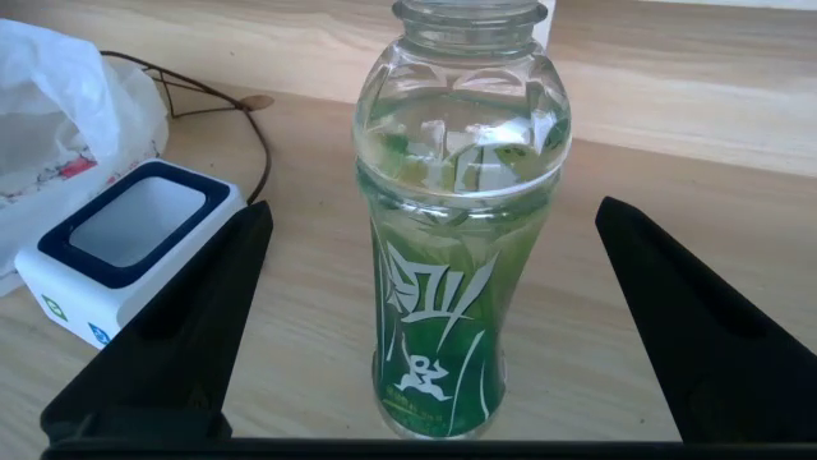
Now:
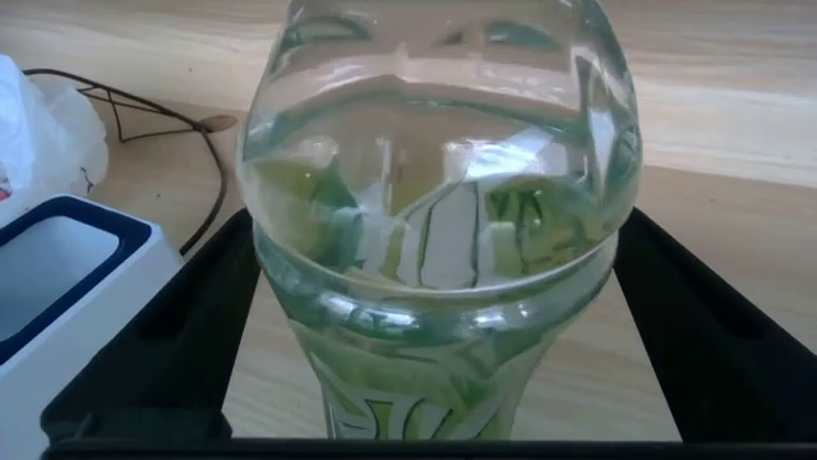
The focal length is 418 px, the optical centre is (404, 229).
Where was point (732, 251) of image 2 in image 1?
[703, 223]
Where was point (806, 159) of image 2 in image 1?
[778, 147]
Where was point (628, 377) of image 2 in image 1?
[603, 316]
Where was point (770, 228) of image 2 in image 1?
[739, 205]
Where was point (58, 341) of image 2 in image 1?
[170, 268]
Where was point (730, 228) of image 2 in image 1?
[705, 204]
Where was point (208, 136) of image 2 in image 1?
[250, 113]
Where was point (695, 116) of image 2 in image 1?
[683, 107]
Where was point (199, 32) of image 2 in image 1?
[243, 19]
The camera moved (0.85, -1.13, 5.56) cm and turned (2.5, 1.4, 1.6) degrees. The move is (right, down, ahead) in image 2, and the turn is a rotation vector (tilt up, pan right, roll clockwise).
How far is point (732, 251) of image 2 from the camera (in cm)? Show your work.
In image 1: (703, 223)
Lens distortion: small
With the camera's turn undone = (703, 223) rotated by (-2.5, -1.4, -1.6) degrees = (688, 233)
Disparity in x = 688 - 732 = -44 px
Pixels from centre = 688 - 404 = 284 px
Depth = (focal length * move right - pixels from centre * move ahead) / disparity = (418 * 0.85 - 284 * 5.56) / (-44) = (355.3 - 1579.04) / (-44) = -1223.74 / (-44) = 27.8 cm
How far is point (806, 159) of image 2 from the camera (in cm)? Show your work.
In image 1: (778, 147)
Lens distortion: small
With the camera's turn undone = (778, 147) rotated by (-2.5, -1.4, -1.6) degrees = (755, 157)
Disparity in x = 755 - 806 = -51 px
Pixels from centre = 755 - 404 = 351 px
Depth = (focal length * move right - pixels from centre * move ahead) / disparity = (418 * 0.85 - 351 * 5.56) / (-51) = (355.3 - 1951.56) / (-51) = -1596.26 / (-51) = 31.3 cm
